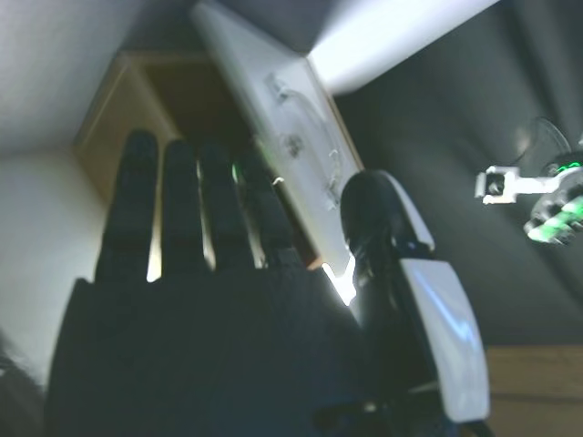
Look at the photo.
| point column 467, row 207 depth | 87.5 cm |
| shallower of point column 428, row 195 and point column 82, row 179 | Point column 82, row 179 |
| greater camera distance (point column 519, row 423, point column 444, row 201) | Point column 519, row 423 |
